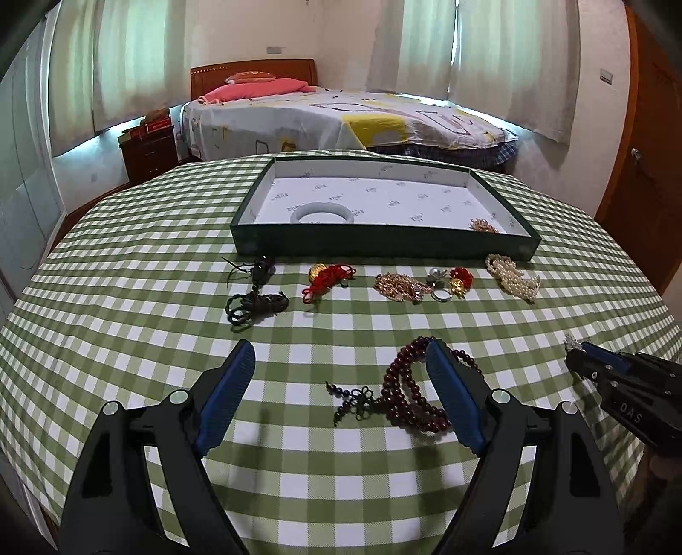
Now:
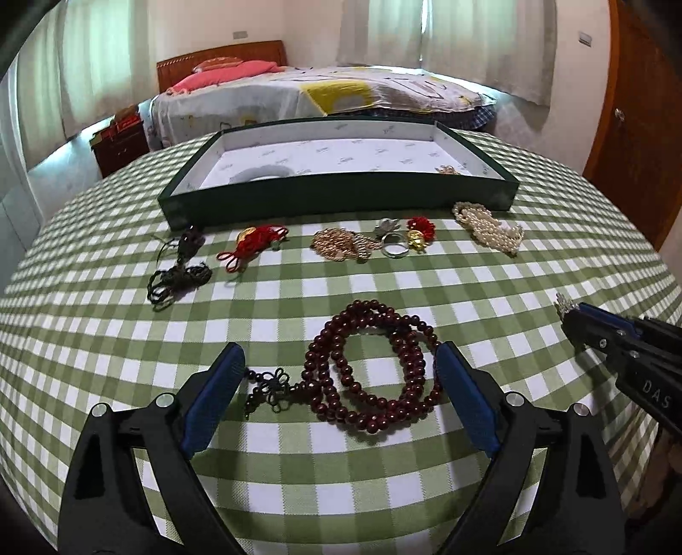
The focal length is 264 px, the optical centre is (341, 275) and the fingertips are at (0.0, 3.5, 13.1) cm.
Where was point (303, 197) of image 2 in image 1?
[365, 242]
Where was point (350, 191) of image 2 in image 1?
[407, 241]
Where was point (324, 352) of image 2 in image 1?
[396, 375]
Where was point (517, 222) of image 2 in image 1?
[535, 272]
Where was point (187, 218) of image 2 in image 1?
[257, 247]
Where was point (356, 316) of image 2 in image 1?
[420, 348]
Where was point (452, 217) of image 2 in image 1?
[484, 267]
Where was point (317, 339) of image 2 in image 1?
[392, 365]
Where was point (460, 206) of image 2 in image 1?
[491, 258]
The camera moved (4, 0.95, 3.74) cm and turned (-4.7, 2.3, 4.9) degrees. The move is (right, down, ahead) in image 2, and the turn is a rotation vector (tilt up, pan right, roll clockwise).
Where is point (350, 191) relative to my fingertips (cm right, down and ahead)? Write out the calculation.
Match in image 1: (407, 241)
Lens distortion: small
Corrected for the turn = (407, 241) rotated by (4.7, -2.3, -4.9) degrees = (393, 214)
Disparity in x = 393 - 350 = 43 px
Pixels from centre = 393 - 341 = 52 px
Depth = (focal length · move right - pixels from centre · move ahead) / disparity = (264 · 4 - 52 · 3.74) / 43 = (1056 - 194.48) / 43 = 861.52 / 43 = 20.0 cm
Right of the camera ≈ 0.7 cm
Down from the camera ≈ -6.6 cm
Offset = (right, down, depth) - fingertips = (0.7, -6.6, 20.0) - (0.0, 3.5, 13.1) = (0.7, -10.1, 6.9) cm
Would the fingertips close on that exact spot? no
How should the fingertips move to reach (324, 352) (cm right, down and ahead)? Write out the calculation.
Match in image 1: (396, 375)
Lens distortion: too large to triangulate
Depth by eye ≈ 11.9 cm
Right of the camera = (x - centre x) · depth / focal length = (324 - 341) · 11.9 / 264 = -0.8 cm
Down from the camera = (y - centre y) · depth / focal length = (352 - 275) · 11.9 / 264 = 3.5 cm
Offset = (right, down, depth) - fingertips = (-0.8, 3.5, 11.9) - (0.0, 3.5, 13.1) = (-0.8, 0.0, -1.2) cm
Would the fingertips close on that exact spot? yes
